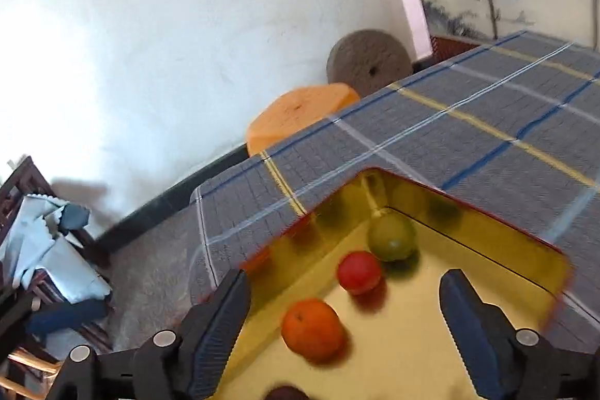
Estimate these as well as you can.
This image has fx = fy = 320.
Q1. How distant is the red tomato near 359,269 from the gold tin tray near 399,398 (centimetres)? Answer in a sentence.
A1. The estimated distance from the red tomato near 359,269 to the gold tin tray near 399,398 is 9.2cm.

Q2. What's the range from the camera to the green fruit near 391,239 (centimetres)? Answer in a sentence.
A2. The range from the camera to the green fruit near 391,239 is 22.4cm.

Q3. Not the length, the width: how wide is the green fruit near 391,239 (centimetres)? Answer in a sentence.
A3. A gripper closing on the green fruit near 391,239 needs an opening of about 3.5cm.

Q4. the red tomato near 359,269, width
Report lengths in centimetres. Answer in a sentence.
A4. The estimated width of the red tomato near 359,269 is 3.1cm.

